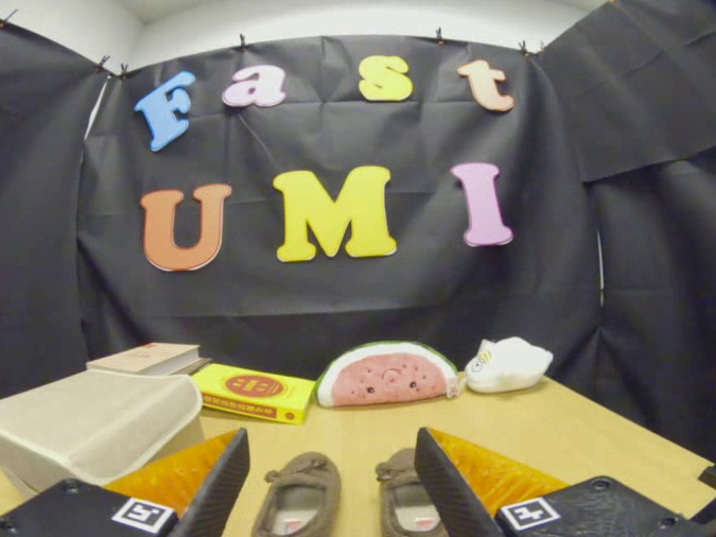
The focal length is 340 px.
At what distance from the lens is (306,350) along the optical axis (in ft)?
3.221

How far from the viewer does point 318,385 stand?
0.680 m

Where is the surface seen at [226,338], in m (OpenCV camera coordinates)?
(-0.404, 0.244, 0.980)

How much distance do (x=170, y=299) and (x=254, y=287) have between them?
297 millimetres

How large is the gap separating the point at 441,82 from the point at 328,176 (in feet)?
2.011

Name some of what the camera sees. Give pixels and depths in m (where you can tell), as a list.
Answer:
- closed book (147, 359): 0.639 m
- wooden table (588, 433): 0.420 m
- small white plush (509, 363): 0.648 m
- beige fabric storage box (92, 426)
- watermelon-slice plush (387, 376): 0.660 m
- flat yellow box (254, 392): 0.622 m

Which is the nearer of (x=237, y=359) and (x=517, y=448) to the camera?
(x=517, y=448)

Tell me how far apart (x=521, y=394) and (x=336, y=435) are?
42.8 cm

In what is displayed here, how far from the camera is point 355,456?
45.3 cm

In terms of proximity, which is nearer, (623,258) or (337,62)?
(623,258)

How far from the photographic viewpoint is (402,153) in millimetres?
1043

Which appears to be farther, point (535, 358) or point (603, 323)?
point (603, 323)

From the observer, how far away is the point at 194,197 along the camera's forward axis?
1035 millimetres

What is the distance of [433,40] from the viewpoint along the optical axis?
3.545ft

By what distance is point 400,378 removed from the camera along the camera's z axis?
25.96 inches

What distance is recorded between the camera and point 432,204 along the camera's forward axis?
1.021m

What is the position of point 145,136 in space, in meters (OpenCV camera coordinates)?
(-0.833, -0.615, 1.069)

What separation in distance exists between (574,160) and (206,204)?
1283 mm
